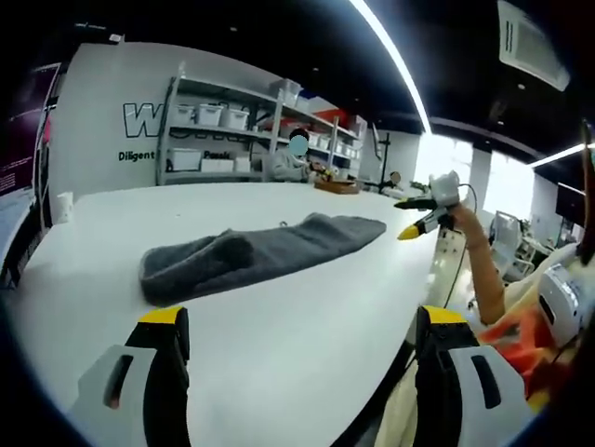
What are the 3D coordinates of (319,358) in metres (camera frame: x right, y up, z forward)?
(0.019, -0.140, 0.171)

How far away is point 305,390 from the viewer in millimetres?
130

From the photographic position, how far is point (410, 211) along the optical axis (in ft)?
3.999

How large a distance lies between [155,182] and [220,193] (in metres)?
2.026

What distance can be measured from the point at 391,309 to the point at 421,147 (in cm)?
615.1

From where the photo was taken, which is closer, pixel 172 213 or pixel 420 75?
pixel 172 213

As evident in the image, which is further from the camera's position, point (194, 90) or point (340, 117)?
point (340, 117)

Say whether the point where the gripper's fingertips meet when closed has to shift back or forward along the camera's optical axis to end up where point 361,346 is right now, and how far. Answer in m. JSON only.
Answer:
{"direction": "forward", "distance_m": 0.063}

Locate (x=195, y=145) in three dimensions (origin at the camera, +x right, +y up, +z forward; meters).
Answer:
(-1.510, 1.107, 2.381)

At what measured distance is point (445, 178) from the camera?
0.339 meters

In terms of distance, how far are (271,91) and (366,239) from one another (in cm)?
313.2

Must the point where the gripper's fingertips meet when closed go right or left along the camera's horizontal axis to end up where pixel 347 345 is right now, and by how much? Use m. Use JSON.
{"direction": "right", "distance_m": 0.055}

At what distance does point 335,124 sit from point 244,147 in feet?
5.730

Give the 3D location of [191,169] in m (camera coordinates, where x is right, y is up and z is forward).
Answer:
(-1.369, 0.667, 2.142)

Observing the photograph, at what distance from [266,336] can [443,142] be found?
634.0 centimetres

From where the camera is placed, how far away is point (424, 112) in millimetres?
3068

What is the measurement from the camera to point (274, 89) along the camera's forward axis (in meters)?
2.626

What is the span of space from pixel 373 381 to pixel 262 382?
0.108m

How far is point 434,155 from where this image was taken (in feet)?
14.894

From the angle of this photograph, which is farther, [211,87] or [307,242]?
[211,87]

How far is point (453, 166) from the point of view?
4.224 metres

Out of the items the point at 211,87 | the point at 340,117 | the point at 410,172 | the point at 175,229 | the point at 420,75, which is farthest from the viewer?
the point at 410,172

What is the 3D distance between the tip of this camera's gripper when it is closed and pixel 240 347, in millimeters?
108

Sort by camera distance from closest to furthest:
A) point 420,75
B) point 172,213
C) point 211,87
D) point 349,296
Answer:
point 349,296, point 172,213, point 211,87, point 420,75

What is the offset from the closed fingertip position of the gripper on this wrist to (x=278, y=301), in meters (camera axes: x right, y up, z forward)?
(-0.028, -0.056, 0.130)

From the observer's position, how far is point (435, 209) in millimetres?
375

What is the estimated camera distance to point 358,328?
21.9 cm
